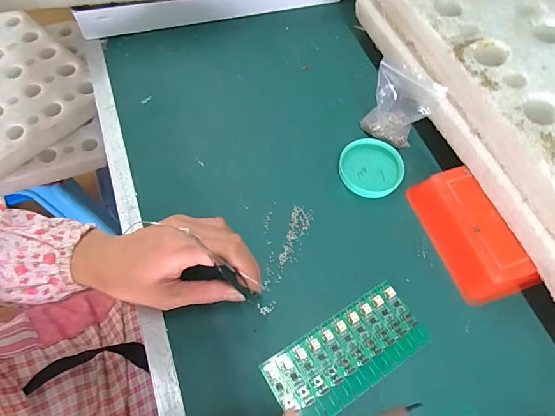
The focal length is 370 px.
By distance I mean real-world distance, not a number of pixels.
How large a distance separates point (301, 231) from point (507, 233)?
18.5 cm

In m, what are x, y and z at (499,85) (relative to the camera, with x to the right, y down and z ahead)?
(0.191, -0.105, 0.318)

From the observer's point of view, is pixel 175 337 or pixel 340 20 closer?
pixel 175 337

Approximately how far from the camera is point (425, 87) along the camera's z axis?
0.355 m

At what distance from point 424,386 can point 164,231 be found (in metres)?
0.250

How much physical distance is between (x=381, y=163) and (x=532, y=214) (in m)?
0.147

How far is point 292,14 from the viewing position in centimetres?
51.0

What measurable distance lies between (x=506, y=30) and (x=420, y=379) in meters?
0.327

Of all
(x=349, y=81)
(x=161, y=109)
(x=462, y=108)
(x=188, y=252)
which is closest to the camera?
(x=188, y=252)

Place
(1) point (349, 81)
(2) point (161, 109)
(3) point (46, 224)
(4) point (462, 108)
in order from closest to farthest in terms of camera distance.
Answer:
(3) point (46, 224) → (4) point (462, 108) → (2) point (161, 109) → (1) point (349, 81)

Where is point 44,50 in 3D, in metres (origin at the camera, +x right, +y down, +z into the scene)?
(-0.430, -0.290, 0.681)

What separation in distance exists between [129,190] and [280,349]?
214 millimetres

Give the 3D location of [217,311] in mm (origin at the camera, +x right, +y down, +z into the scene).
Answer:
(-53, 92, 326)

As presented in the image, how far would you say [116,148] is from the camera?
0.395 meters

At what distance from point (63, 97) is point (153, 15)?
292 millimetres

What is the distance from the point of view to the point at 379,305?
33.4 cm

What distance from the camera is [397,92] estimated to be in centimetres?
38.9

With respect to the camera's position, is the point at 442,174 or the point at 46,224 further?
the point at 442,174

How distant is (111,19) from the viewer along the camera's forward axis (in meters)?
0.446

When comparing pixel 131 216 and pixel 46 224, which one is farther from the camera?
pixel 131 216

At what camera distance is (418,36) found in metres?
0.377

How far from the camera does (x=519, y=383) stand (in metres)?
0.310

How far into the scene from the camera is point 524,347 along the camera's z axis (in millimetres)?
324
